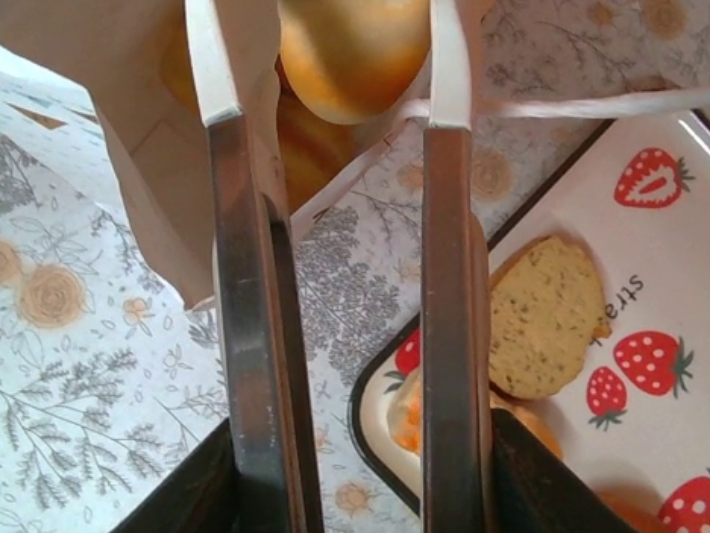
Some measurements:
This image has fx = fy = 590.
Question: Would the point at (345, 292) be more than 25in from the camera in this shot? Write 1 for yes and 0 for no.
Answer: 0

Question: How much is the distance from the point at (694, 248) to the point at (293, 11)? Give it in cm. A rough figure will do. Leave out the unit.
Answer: 42

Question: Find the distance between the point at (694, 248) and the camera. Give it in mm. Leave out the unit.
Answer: 445

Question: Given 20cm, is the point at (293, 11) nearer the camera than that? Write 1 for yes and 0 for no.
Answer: 1

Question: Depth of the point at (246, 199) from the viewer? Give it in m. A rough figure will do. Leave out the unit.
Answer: 0.09

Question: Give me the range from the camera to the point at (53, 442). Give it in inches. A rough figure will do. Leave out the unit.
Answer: 14

